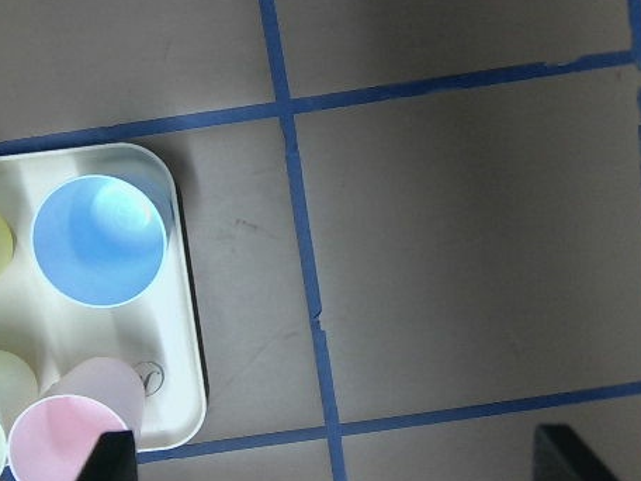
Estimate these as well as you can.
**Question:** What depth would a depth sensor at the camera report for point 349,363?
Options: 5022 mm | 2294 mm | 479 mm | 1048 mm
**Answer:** 479 mm

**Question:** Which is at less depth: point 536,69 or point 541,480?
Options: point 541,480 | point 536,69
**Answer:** point 541,480

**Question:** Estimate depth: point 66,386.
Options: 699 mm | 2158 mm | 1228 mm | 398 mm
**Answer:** 398 mm

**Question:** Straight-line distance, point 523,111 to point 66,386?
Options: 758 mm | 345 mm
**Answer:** 345 mm

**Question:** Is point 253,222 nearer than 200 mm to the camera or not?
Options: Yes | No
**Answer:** No

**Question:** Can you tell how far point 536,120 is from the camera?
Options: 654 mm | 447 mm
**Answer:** 447 mm

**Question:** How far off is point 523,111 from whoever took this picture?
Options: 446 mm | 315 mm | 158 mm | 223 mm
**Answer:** 446 mm

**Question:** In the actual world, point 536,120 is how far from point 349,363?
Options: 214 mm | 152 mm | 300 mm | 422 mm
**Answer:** 214 mm

